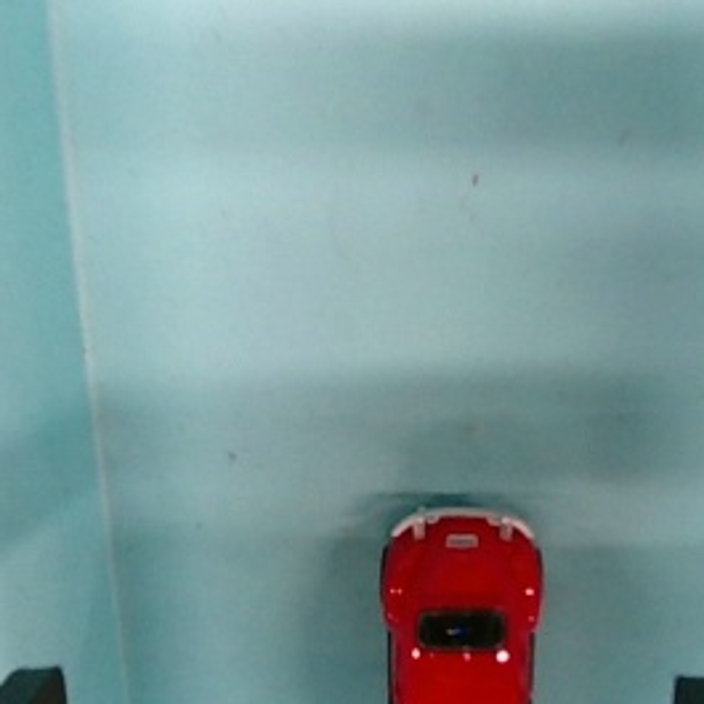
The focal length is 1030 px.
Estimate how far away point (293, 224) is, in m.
0.274
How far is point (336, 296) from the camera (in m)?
0.281
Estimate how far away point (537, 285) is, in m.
0.278
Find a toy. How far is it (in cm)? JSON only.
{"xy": [460, 662], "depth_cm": 27.7}
